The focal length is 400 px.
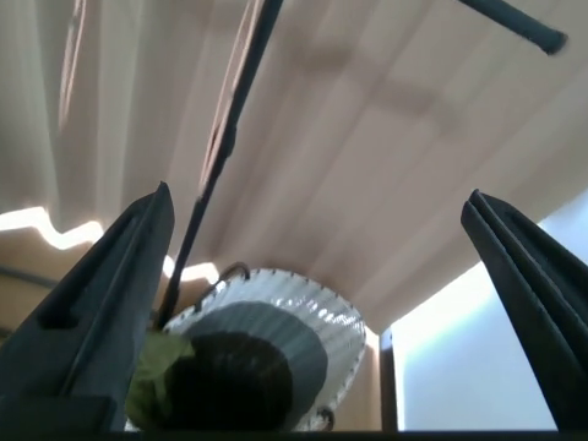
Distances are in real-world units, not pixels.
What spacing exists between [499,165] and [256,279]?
24.14 inches

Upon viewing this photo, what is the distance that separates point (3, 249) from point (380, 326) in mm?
1161

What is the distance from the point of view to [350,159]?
101.1cm

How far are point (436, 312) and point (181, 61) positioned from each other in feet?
3.12

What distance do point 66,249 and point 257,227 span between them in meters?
0.55

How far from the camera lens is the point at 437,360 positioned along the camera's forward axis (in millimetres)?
1123

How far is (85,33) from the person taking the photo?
2.399ft

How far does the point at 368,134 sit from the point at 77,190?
30.40 inches

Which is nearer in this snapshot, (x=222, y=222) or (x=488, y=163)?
(x=488, y=163)

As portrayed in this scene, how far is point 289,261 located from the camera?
1.34m

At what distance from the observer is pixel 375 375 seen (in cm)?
135.3

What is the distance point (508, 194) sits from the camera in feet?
3.07

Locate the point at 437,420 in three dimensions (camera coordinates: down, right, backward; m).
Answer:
(0.534, 0.384, -1.061)

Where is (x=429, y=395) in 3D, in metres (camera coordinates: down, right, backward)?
(0.488, 0.378, -1.114)

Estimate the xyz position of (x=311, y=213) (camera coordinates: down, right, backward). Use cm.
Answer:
(-2.0, 5.2, -118.1)

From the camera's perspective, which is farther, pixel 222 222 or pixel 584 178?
pixel 222 222

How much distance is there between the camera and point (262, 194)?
110.8 cm

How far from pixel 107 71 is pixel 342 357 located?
0.79 metres

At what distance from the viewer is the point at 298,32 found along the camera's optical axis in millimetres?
741

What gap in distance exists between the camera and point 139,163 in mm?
1005
